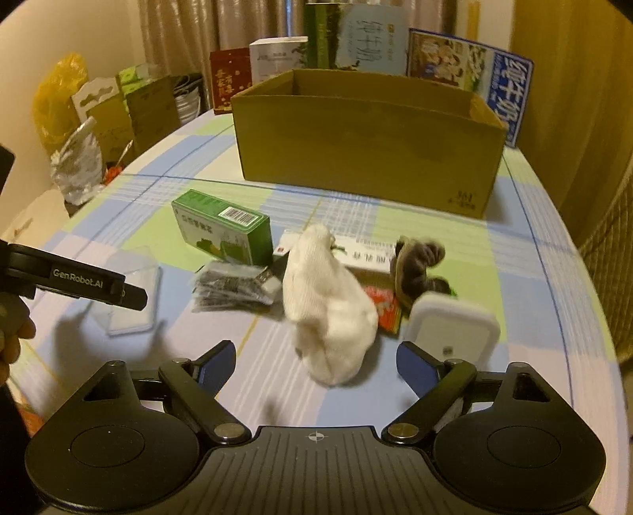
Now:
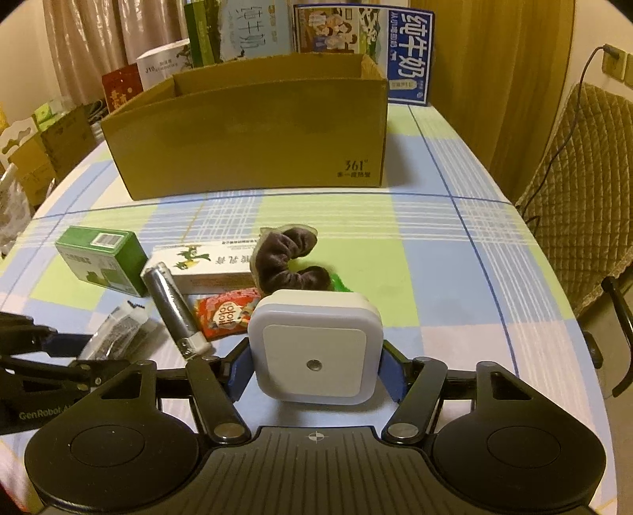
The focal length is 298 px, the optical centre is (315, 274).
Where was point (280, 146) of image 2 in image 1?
[406, 165]
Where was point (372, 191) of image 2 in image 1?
[473, 222]
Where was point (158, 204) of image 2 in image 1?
[272, 189]
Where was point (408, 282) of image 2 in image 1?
[501, 305]
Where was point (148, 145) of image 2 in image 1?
[279, 133]
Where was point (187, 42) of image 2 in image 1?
[304, 40]
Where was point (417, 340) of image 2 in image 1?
[505, 352]
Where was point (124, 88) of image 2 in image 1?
[231, 70]
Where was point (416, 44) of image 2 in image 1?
[514, 90]
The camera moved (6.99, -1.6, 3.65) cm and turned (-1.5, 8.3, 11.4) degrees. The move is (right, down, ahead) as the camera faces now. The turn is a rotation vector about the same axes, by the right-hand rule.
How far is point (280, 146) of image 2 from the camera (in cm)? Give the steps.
Same point in image 1: (406, 165)
Lens distortion: too large to triangulate
Depth: about 29.6 cm
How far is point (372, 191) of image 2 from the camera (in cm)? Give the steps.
Same point in image 1: (473, 222)
Lens distortion: too large to triangulate
Depth: about 33.2 cm
